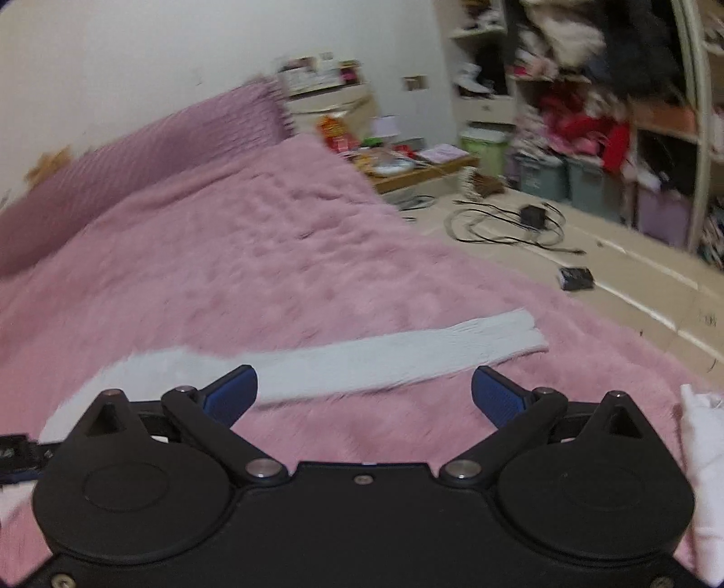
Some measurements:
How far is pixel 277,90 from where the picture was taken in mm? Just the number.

1355

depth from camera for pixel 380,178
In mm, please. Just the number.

1076

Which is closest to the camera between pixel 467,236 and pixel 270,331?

pixel 270,331

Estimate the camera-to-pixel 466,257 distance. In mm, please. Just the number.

598

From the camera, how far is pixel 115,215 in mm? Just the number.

1081

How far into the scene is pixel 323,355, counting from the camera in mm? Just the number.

453

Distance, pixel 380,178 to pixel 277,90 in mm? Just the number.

800

